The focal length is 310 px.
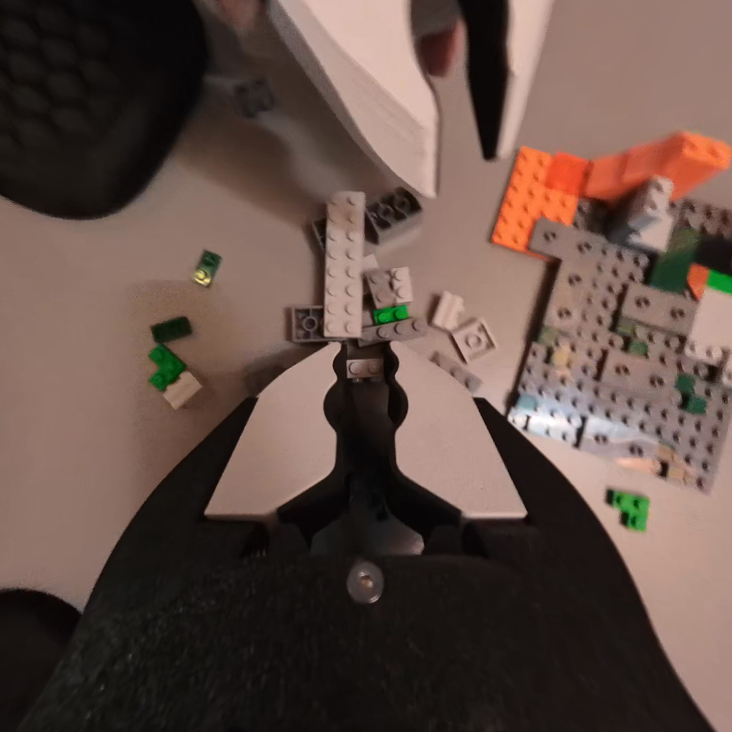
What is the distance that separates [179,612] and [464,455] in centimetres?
6.2

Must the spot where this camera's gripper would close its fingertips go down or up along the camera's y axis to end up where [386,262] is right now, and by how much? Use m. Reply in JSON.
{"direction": "up", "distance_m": 0.042}

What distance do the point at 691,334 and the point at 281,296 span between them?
0.622ft

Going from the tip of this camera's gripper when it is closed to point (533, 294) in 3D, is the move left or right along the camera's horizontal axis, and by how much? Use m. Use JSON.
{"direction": "right", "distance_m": 0.081}

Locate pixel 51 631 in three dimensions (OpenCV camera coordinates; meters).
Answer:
(-0.135, 0.114, 0.132)

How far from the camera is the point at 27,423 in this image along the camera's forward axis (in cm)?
14.6

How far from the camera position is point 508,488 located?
0.224 feet

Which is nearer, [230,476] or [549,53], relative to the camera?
[230,476]

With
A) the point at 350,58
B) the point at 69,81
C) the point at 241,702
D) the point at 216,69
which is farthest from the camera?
the point at 216,69

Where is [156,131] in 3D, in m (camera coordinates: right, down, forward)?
(-0.095, -0.106, 0.139)

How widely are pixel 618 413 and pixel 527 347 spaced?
50mm

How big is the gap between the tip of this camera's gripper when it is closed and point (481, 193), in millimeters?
94

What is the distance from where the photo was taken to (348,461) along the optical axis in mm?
145

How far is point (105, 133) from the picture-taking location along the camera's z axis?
13.3 centimetres

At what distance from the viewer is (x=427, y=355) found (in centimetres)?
14.7

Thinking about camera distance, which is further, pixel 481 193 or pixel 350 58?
pixel 481 193

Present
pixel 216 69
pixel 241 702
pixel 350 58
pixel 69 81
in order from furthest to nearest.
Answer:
pixel 216 69 → pixel 69 81 → pixel 350 58 → pixel 241 702

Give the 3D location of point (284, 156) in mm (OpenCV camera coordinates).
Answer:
(-40, -103, 151)

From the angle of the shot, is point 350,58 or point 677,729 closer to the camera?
point 677,729

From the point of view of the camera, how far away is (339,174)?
0.15 m

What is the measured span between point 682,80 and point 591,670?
0.805 feet

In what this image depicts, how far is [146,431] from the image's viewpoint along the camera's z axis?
5.75 inches

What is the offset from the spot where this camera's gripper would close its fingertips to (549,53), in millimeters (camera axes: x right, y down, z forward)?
(90, -146, 8)

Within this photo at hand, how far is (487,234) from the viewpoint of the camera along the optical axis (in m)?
0.15

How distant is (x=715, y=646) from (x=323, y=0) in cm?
27.3

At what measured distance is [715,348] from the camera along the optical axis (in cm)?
13.7

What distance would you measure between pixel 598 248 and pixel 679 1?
0.14 m
